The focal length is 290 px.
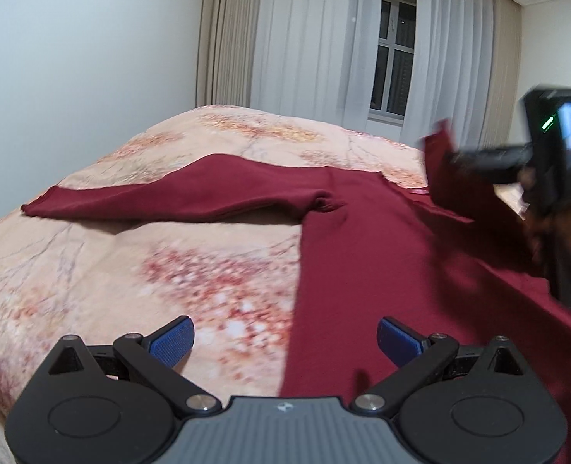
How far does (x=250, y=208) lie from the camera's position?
301mm

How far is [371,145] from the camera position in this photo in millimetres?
696

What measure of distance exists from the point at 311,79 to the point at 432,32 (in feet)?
4.40

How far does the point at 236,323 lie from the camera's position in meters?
0.18

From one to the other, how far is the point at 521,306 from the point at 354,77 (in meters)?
2.68

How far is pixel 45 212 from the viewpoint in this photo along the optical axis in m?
0.26

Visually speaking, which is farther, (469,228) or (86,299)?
(469,228)

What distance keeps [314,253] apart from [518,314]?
21.5 cm

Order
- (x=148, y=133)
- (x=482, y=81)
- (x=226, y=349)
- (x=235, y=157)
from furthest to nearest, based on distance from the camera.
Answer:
(x=482, y=81), (x=148, y=133), (x=235, y=157), (x=226, y=349)

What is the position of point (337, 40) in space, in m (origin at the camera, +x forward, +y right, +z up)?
(2.204, 0.471, 1.782)

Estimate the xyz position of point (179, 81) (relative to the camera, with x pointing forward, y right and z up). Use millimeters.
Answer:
(2100, -900, 1291)

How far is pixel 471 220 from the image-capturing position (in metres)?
0.34

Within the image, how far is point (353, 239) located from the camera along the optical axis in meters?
0.29

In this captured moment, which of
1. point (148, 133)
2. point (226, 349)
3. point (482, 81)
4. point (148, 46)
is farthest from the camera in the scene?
point (482, 81)

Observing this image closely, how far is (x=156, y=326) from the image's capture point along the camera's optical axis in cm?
16.3

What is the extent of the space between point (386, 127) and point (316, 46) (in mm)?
1041

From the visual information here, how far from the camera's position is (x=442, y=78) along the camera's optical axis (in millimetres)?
2214

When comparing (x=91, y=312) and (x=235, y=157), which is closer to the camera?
(x=91, y=312)

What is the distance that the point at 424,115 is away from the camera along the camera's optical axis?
95.05 inches

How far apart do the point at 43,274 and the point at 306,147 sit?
52.8 cm

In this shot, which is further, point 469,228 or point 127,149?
point 127,149

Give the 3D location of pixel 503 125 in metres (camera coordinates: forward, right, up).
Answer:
(2.228, 2.272, 1.168)

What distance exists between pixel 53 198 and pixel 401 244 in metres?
0.43
